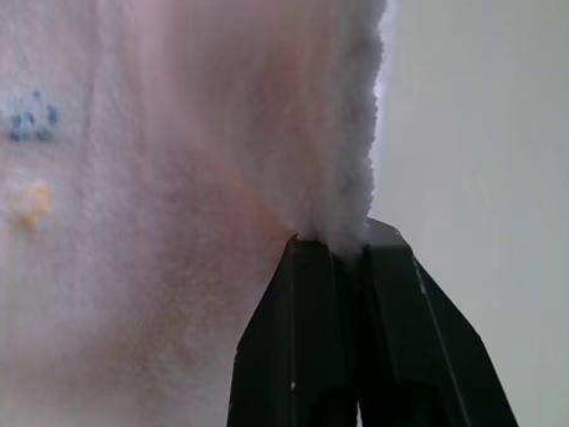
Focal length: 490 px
Q: Find the depth of pixel (x=184, y=224).
A: 103 mm.
Q: Could you figure out which of pixel (x=177, y=368) and pixel (x=280, y=298) is farther away?
A: Pixel (x=177, y=368).
Q: How far is pixel (x=132, y=286) away from pixel (x=177, y=368)?
A: 21 mm.
Q: Tell me the distance from the camera to pixel (x=199, y=272).
A: 105 mm.
